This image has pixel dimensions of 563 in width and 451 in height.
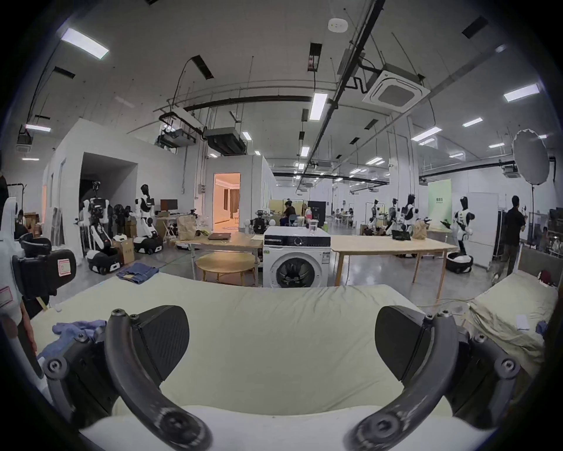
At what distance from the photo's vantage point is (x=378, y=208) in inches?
227.73

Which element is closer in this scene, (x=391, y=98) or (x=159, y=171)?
(x=391, y=98)

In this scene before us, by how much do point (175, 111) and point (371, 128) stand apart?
7934 millimetres

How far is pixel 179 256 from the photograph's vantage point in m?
3.082

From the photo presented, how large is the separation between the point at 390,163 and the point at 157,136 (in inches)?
346.94

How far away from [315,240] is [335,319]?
30.37 inches

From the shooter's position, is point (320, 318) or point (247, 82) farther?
point (247, 82)

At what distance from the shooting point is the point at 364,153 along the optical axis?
710.3 cm

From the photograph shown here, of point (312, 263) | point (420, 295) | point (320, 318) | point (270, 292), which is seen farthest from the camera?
point (420, 295)

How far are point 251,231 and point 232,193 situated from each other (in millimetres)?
4191

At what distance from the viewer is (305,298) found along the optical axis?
88.4 centimetres

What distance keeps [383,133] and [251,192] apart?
20.749ft

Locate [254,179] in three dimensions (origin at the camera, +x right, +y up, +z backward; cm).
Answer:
(-103.0, 177.2, -616.4)

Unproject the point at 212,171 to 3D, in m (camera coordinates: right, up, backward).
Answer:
(-2.761, 2.169, -6.041)

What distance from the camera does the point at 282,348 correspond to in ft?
1.646

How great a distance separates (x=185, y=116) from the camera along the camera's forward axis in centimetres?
315.5

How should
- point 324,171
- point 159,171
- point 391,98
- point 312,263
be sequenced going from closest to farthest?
point 312,263 < point 391,98 < point 159,171 < point 324,171

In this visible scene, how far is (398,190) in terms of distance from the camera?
5.156m

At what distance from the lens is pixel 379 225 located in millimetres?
5820

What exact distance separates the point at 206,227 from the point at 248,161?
489.5cm

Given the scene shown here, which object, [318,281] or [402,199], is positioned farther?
[402,199]

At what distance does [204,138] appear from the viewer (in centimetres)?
493.5

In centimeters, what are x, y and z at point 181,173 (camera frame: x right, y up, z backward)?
(-377.1, 197.0, -537.3)
